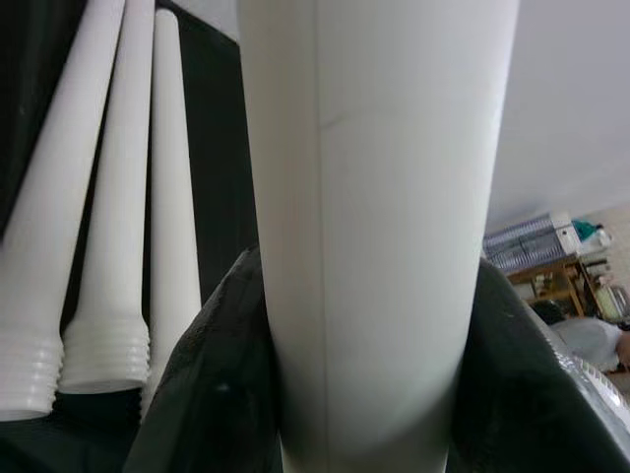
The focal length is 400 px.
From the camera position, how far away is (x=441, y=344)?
57 millimetres

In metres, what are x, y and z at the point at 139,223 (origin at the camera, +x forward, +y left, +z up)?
(0.293, 0.131, 0.008)

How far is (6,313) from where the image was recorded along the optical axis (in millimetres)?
212

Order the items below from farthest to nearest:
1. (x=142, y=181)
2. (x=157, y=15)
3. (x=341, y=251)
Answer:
(x=157, y=15)
(x=142, y=181)
(x=341, y=251)

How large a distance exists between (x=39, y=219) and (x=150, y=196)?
93 millimetres

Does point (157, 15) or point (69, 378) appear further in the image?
point (157, 15)

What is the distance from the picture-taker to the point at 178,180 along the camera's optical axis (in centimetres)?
34.3

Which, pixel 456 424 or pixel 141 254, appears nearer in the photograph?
pixel 456 424

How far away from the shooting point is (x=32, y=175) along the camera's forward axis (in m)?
0.25

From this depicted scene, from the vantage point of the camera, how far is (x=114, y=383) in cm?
23.5

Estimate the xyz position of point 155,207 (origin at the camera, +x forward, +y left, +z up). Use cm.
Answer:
(32.1, 13.1, 2.1)

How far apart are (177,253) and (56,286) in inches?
3.49

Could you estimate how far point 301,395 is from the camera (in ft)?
0.20

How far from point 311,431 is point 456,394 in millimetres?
23

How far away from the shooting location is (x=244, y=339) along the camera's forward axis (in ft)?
0.18

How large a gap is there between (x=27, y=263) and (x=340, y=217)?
24.5 cm

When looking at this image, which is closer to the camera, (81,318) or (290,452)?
(290,452)

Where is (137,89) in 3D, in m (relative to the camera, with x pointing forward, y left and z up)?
(0.348, 0.157, 0.126)

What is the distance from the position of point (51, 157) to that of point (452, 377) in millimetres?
293

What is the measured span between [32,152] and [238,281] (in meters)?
0.27

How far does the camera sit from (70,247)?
0.25 m

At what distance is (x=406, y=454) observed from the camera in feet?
0.20

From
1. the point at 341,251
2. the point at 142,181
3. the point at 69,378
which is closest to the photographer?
the point at 341,251
